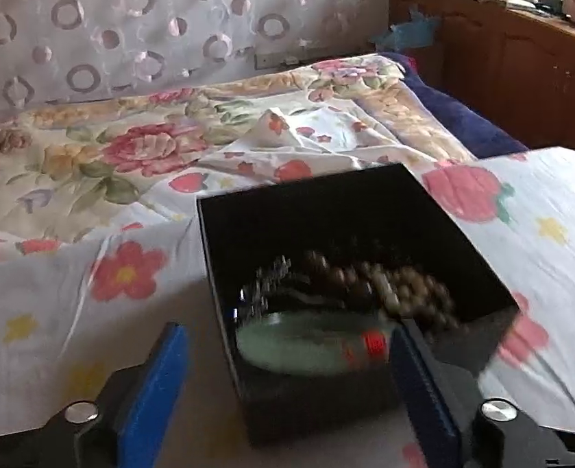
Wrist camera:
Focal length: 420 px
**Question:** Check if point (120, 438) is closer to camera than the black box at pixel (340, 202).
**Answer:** yes

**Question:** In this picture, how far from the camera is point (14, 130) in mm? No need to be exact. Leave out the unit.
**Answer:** 983

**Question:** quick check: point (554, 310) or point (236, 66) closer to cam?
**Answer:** point (554, 310)

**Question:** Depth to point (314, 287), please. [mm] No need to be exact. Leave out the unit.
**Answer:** 229

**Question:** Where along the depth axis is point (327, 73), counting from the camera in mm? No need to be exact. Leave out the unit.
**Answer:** 1241

